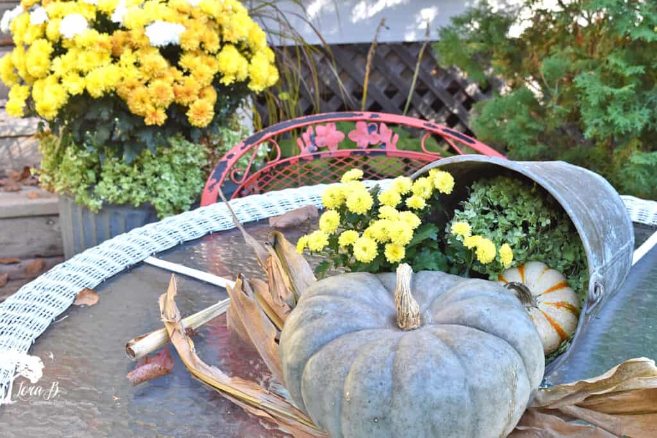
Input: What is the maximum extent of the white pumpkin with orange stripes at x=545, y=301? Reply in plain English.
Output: Roughly 0.102 metres.
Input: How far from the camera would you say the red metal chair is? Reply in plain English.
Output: The depth is 1.755 metres.
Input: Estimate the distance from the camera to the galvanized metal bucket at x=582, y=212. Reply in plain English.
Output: 1.035 metres.
